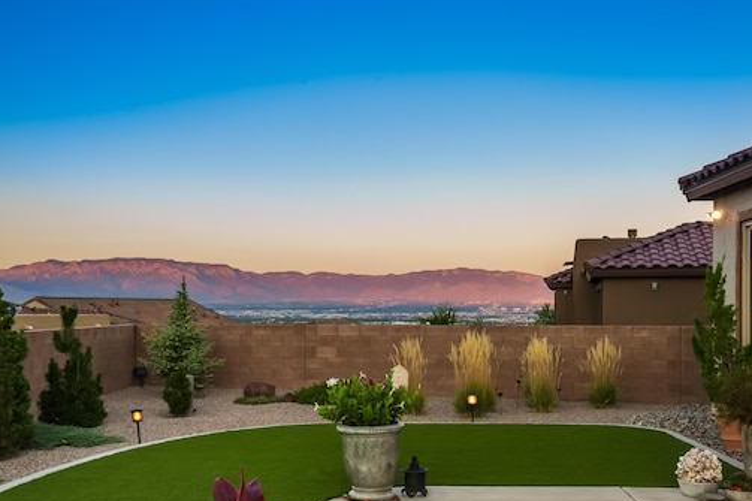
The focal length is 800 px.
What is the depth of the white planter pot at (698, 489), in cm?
673.8
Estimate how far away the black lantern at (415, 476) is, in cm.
698.0
